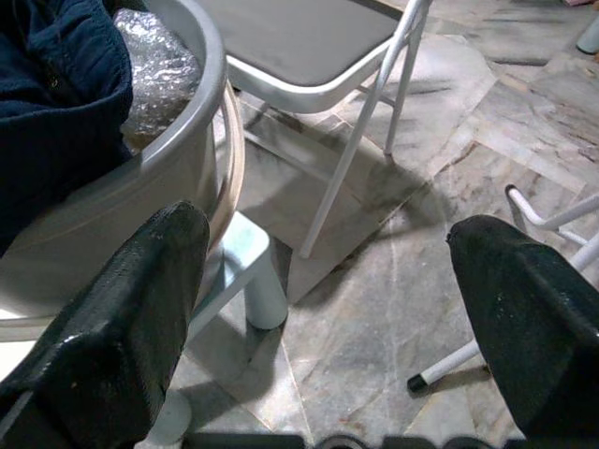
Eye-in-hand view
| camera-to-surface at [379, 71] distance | 24 inches. |
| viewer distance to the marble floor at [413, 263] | 32 inches. |
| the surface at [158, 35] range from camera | 12 inches. |
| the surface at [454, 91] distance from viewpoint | 44 inches. |
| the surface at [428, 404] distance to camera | 26 inches. |
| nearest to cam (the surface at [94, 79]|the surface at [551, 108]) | The surface at [94, 79]. |
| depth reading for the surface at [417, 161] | 38 inches. |
